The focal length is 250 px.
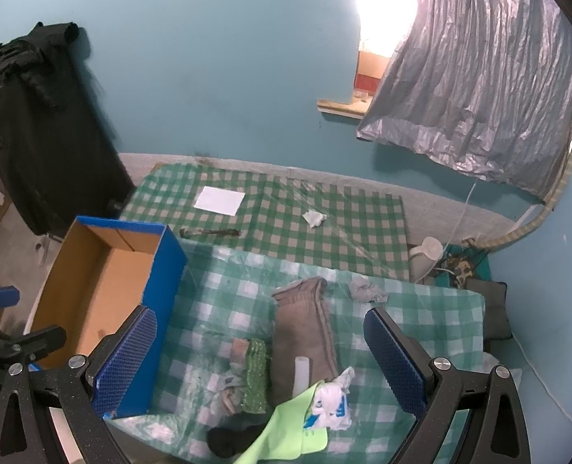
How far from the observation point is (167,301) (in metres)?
0.37

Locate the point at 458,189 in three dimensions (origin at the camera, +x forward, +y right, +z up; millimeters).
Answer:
(873, 733, 183)

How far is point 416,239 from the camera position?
46.14 inches

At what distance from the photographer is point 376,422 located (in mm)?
297

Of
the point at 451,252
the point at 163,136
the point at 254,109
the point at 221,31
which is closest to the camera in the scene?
the point at 221,31

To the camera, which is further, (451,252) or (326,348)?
(451,252)

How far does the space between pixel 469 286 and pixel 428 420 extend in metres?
1.40

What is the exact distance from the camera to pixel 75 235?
1.186ft

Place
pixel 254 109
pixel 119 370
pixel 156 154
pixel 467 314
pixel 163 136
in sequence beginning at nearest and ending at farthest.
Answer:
pixel 119 370, pixel 467 314, pixel 254 109, pixel 163 136, pixel 156 154

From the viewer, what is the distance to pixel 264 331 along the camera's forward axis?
383 millimetres

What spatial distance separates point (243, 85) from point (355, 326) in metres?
0.77

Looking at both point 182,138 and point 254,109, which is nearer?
point 254,109

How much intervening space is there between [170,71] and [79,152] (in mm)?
569

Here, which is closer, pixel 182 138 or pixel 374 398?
pixel 374 398

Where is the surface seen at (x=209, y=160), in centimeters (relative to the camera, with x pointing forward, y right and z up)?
(103.9, -33.0, 31.8)

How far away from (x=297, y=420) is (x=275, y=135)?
2.855 feet

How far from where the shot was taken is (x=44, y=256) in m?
1.14

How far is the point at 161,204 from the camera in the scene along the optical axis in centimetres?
96.5

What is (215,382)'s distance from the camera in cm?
33.0

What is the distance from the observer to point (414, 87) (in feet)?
1.89

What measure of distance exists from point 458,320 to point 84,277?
0.76 m

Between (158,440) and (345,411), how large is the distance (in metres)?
0.29

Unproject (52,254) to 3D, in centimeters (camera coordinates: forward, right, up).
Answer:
(116.0, -157.6, -14.2)
